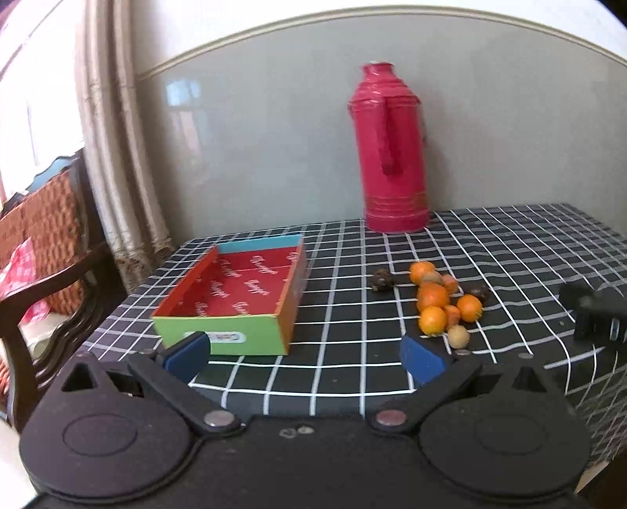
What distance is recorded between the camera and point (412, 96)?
0.471 m

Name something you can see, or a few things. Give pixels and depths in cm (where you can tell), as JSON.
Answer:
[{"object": "coloured cardboard box", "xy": [235, 298], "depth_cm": 43.6}, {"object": "bench", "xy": [55, 222]}, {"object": "red thermos", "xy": [392, 153], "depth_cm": 50.5}]

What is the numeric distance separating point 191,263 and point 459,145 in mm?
691

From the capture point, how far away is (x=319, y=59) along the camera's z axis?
0.570 meters

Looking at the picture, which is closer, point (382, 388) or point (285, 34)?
point (382, 388)

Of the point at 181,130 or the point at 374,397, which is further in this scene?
the point at 181,130

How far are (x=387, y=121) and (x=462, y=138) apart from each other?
0.862 feet

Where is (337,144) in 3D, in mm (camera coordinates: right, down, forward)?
(69, -289, 652)

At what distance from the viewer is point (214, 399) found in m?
0.261

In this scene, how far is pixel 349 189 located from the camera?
2.274 ft

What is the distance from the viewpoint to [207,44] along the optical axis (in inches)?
22.64

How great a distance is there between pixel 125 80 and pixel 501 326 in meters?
0.948

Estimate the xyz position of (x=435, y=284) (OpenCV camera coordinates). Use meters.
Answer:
(0.155, 0.022, 0.331)

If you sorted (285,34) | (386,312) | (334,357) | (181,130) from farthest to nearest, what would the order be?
1. (181,130)
2. (285,34)
3. (386,312)
4. (334,357)

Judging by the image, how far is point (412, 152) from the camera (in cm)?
51.1

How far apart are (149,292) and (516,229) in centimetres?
75.7

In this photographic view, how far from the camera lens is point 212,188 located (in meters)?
0.743

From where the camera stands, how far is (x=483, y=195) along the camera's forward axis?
2.093ft
